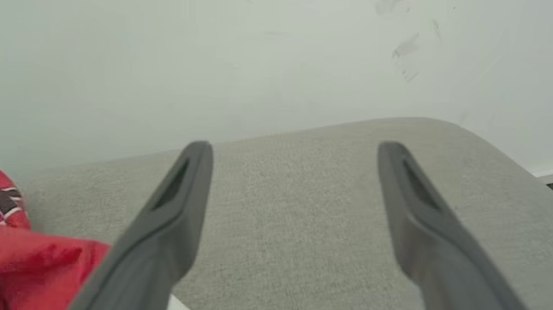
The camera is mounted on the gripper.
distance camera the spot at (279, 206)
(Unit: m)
0.350 m
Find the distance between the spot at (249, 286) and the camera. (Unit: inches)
10.9 in
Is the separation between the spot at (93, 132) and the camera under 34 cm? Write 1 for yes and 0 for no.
0
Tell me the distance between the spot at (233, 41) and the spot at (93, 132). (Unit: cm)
24.9 cm
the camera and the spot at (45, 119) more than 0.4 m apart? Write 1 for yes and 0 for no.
1
